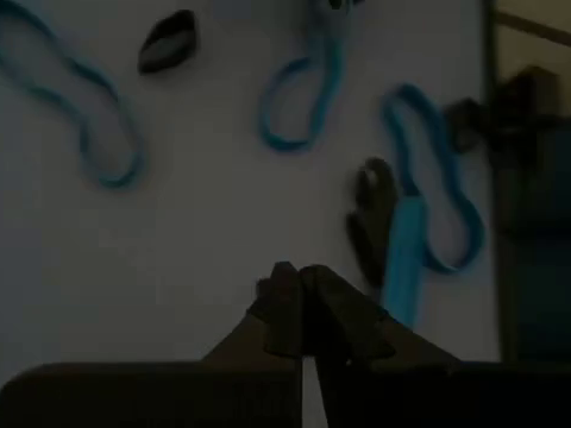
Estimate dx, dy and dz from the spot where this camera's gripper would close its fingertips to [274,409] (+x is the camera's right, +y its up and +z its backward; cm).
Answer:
(-0.8, 0.2, 7.4)

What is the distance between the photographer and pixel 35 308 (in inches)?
8.72

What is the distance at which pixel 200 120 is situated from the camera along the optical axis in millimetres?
278

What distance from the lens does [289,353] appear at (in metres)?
0.060

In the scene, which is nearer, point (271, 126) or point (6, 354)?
point (6, 354)

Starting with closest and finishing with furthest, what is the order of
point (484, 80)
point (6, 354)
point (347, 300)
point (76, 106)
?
point (347, 300) < point (6, 354) < point (76, 106) < point (484, 80)

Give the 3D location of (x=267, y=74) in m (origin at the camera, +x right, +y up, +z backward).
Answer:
(-0.015, 0.110, -0.303)

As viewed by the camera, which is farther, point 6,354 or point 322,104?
point 322,104

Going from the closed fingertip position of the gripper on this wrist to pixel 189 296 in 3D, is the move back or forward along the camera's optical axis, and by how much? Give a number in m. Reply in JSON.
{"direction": "forward", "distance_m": 0.137}

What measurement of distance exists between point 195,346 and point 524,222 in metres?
0.281

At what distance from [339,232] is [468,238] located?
109mm

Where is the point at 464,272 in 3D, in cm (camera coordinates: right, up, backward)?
(14.0, -4.6, -30.4)

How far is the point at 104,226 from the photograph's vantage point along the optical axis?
0.243 metres

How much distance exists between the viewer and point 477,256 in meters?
0.298

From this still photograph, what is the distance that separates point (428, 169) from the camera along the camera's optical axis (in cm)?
31.7

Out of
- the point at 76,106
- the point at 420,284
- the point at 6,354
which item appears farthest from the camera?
the point at 420,284

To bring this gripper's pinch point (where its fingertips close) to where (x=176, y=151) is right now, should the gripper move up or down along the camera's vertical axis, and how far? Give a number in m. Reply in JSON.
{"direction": "up", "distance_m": 0.064}

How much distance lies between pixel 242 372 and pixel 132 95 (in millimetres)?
276

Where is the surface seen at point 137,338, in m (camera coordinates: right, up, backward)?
(-0.091, -0.077, -0.233)

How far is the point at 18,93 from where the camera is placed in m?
0.249

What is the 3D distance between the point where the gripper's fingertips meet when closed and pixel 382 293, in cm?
18.3

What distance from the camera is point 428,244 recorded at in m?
0.292

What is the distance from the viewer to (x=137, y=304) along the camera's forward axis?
9.34 inches

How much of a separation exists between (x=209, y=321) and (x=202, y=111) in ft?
0.490

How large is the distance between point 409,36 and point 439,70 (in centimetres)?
4.1

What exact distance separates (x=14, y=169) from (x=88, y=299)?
0.096m
